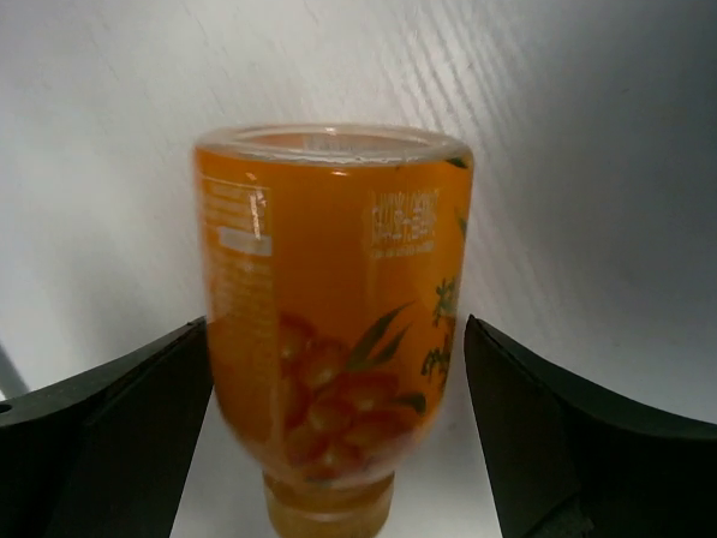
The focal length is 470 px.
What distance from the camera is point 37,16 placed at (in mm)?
150

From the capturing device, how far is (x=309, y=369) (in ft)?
0.302

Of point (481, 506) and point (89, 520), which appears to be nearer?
point (89, 520)

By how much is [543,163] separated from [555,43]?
1.39 inches

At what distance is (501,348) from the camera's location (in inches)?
4.54

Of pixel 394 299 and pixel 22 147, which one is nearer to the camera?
pixel 394 299

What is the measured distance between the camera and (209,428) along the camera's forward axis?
0.169m

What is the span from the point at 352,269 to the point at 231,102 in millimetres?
92

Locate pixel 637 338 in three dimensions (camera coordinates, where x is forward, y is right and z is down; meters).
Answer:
(0.152, 0.091, 0.023)

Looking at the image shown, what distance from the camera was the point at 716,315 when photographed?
0.149 meters

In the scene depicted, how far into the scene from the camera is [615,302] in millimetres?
151

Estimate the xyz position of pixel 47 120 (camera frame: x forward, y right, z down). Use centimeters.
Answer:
(15.5, -10.3, -4.9)

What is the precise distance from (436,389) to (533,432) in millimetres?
23

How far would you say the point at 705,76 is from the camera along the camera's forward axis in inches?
5.46

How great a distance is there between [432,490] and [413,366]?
0.090 meters

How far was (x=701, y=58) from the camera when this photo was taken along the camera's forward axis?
0.453 ft

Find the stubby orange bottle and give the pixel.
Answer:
(336,342)
